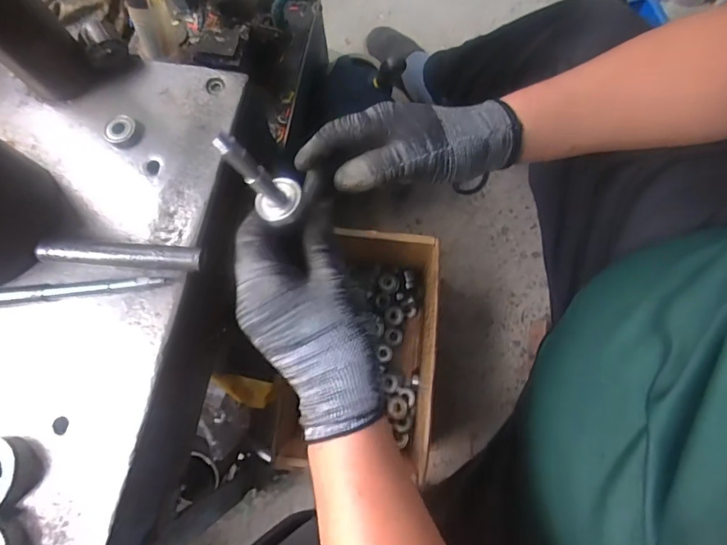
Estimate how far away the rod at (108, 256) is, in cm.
40.4
